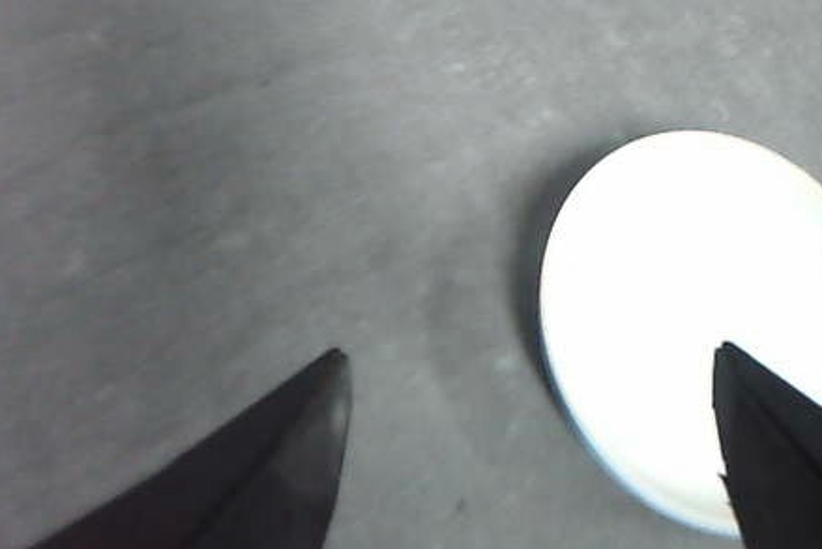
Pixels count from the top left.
gripper has to go right for the white plate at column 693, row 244? Yes or no? yes
Question for the scene: gripper goes 400 millimetres ahead in its facing direction — is the white plate still beyond it? Yes or no? no
